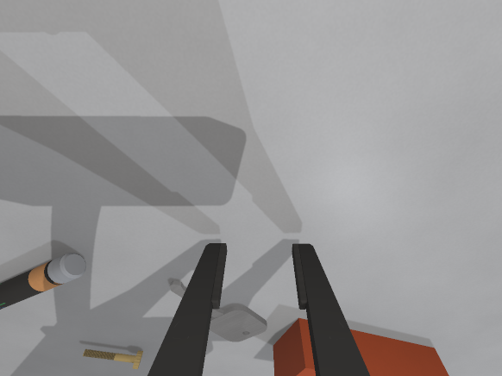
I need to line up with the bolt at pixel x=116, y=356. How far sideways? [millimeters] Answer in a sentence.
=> Taken left-right from the claw, the bolt at pixel x=116, y=356 is located 84 mm left.
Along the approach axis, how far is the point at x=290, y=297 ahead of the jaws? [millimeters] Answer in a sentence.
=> Depth-wise, along the approach, the point at x=290, y=297 lies in front of the fingers by 6 mm.
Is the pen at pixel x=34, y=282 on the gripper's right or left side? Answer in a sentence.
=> Relative to the gripper, the pen at pixel x=34, y=282 is on the left.
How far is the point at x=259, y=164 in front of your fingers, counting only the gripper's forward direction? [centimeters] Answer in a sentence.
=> In the gripper's forward direction, the gap from the tips to the point at x=259, y=164 measures 0.6 cm.
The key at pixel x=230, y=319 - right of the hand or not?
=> No
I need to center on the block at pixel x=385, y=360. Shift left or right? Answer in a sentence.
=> In the photo, the block at pixel x=385, y=360 is found to the right of the gripper.
